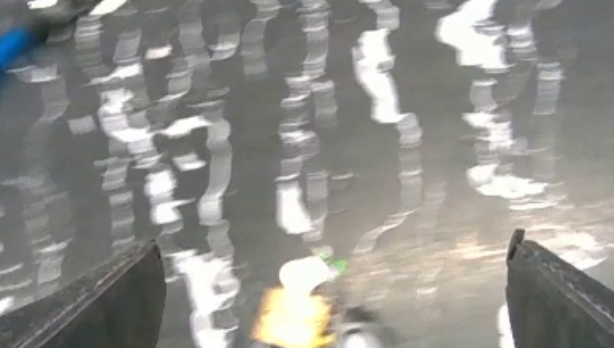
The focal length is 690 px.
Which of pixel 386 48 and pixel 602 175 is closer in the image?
pixel 602 175

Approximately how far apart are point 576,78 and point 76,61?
0.908 ft

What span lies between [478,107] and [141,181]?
18.3 cm

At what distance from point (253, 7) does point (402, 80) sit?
0.314 feet

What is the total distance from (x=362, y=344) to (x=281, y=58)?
158 millimetres

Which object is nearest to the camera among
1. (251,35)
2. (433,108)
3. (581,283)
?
(581,283)

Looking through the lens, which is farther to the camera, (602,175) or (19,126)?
(19,126)

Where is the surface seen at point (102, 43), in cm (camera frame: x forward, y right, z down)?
(40.3, -11.8, -7.5)

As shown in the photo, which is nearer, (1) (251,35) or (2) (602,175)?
(2) (602,175)

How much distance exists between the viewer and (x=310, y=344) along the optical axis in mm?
327

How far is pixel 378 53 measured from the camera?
1.196 ft

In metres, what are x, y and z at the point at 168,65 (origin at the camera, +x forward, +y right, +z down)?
(0.390, -0.077, -0.061)

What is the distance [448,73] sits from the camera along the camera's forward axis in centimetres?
35.4

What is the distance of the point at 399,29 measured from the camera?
365 mm

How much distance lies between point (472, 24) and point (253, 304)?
18.3cm

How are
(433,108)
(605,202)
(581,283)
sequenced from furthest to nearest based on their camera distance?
1. (433,108)
2. (605,202)
3. (581,283)

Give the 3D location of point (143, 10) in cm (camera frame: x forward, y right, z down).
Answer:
(40.2, -9.4, -9.4)

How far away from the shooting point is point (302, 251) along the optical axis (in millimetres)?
350

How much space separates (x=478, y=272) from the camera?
32.9cm

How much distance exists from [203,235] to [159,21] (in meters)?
0.128

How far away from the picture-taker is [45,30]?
1.335 ft

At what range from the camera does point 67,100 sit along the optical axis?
40.0 cm

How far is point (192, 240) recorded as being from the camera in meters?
0.364
